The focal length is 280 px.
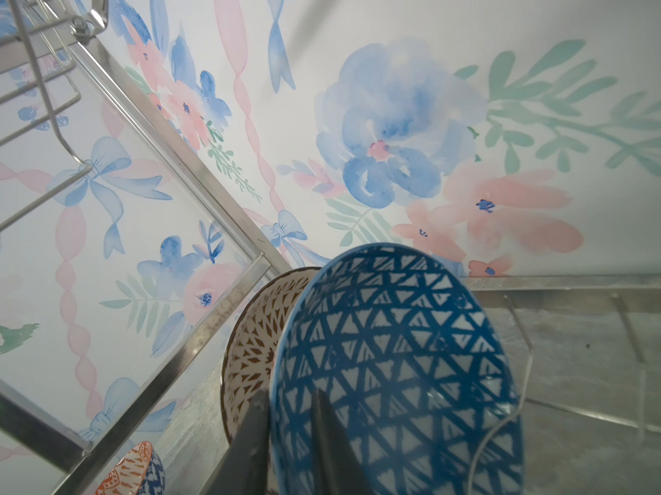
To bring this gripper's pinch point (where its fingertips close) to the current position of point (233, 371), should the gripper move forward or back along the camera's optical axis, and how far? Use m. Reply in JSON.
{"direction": "forward", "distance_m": 0.060}

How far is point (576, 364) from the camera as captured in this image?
18.7 centimetres

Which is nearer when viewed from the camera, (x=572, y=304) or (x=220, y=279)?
(x=572, y=304)

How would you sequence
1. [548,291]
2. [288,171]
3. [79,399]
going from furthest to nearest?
[79,399] > [288,171] > [548,291]

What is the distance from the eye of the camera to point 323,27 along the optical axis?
0.226 metres

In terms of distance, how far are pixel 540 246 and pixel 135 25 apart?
1.735 ft

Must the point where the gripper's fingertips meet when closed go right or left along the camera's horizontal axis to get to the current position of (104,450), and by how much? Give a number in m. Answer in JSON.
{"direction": "left", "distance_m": 0.113}

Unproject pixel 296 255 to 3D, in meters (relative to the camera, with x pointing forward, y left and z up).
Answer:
(0.525, 0.069, -0.015)

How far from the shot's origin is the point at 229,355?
0.512 feet

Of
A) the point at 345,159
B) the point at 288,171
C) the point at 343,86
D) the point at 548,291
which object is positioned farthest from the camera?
the point at 288,171

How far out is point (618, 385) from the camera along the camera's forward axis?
170mm

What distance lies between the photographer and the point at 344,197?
34.4 cm

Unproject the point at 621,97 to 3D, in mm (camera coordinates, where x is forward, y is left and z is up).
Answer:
(173, -151, 74)

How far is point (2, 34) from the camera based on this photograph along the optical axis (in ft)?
1.245

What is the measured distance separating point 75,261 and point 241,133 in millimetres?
351

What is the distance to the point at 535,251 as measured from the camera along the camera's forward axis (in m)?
0.254

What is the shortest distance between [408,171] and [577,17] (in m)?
0.130

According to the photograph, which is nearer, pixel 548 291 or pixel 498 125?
pixel 498 125

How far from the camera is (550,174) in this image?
213 millimetres

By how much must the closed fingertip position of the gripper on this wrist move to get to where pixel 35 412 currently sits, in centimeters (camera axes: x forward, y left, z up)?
(3.3, 14.1, -3.2)

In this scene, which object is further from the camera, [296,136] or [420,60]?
[296,136]

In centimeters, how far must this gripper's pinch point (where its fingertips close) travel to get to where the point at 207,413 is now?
37.9

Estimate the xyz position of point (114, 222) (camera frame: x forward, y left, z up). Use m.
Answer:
(0.453, 0.394, 0.042)

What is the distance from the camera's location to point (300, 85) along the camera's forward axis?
27.3cm

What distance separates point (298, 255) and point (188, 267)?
22.7 cm

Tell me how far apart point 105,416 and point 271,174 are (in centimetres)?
47.2
